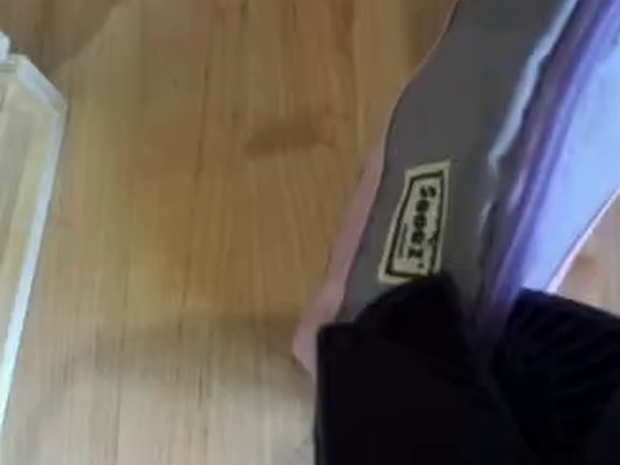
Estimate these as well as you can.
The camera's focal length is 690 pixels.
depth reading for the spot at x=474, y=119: 0.206 m
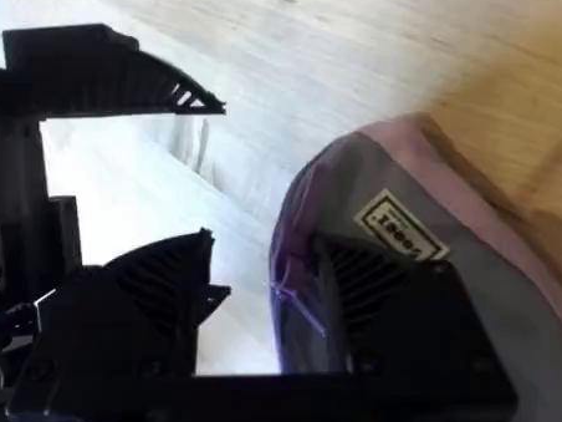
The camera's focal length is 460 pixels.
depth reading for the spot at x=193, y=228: 0.392 m
